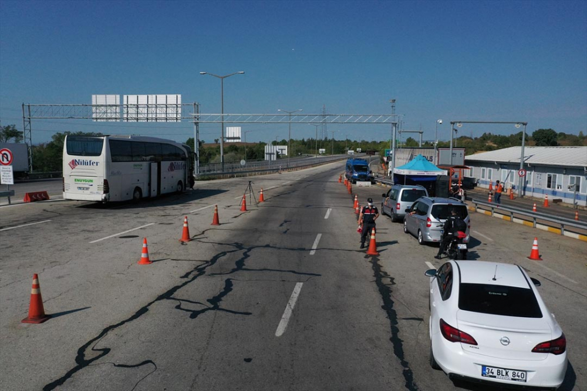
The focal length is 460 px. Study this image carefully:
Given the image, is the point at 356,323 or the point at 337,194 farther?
the point at 337,194

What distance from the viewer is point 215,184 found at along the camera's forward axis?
45844 mm

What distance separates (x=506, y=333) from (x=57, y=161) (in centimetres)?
7395

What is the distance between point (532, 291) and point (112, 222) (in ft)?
56.8

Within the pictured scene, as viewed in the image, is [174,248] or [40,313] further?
[174,248]

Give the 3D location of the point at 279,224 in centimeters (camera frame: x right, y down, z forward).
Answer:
(-63, 126, 2011)

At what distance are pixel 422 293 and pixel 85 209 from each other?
19361mm

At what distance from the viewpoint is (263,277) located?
11.1m

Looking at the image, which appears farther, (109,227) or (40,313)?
(109,227)

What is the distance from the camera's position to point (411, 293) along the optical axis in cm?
1012

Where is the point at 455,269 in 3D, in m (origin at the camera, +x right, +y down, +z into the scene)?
(2.51, 1.15, 7.14)

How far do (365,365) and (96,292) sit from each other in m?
6.22

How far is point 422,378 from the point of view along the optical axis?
6.11 m

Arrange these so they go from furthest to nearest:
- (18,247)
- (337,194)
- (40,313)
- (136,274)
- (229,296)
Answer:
1. (337,194)
2. (18,247)
3. (136,274)
4. (229,296)
5. (40,313)

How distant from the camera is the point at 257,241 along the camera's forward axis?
15922 mm

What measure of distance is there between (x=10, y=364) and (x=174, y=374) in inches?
94.7

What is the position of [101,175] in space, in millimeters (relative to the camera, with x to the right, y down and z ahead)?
(-9561, -996, 22906)

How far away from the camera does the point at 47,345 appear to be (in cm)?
704

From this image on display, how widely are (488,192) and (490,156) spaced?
422 inches

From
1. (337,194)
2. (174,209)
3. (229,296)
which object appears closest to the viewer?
(229,296)

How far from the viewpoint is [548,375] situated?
5.44 m

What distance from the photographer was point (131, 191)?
26.0 meters

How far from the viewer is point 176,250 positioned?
1423 cm
